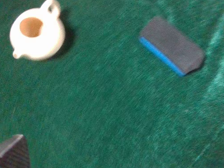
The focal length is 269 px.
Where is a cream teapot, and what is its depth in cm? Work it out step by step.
Location: (37, 32)
Edge pixels: (9, 36), (63, 25)
Apparent size = sqrt((63 - 9)**2 + (36 - 25)**2) = 55 px
Physical size ~ 9.3 cm
Distance from the camera = focal length * physical size / apparent size = 269 * 9.3 / 55 = 45.5 cm
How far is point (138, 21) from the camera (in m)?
0.519
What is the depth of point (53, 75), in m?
0.500
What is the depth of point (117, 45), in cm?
50.9
